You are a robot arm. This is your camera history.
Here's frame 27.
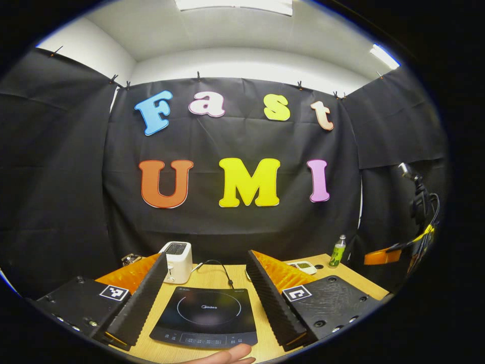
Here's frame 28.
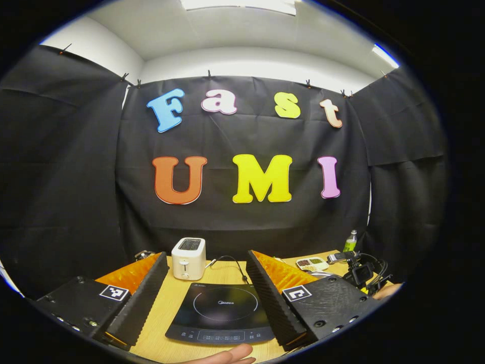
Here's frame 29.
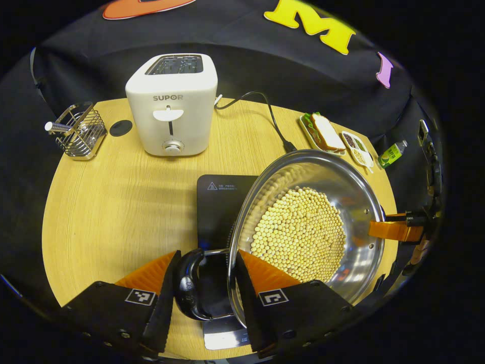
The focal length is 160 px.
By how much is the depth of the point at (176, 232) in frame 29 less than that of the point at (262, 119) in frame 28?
0.804 metres
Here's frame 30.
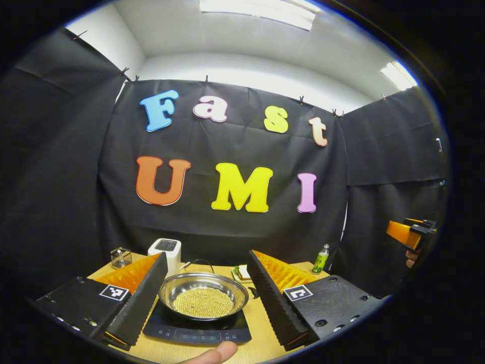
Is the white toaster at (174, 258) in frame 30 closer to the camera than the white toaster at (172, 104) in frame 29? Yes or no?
no
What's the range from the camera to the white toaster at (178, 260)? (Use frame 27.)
~0.533 metres
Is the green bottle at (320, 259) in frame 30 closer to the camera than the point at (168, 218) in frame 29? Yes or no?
no
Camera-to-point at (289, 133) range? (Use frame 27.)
~1.057 metres
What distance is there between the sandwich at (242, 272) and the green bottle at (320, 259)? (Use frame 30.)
~0.468 metres
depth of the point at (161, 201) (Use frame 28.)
~0.855 metres
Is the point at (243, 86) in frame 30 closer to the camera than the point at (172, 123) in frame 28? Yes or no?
no
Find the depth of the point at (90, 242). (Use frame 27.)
~0.553 metres
